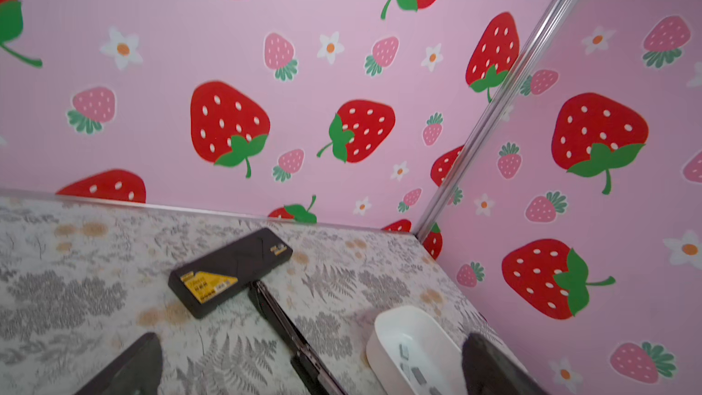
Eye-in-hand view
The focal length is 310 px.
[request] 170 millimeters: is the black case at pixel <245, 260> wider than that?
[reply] no
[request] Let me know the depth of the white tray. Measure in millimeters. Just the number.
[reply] 617
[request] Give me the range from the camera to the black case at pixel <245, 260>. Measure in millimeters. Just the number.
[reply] 599
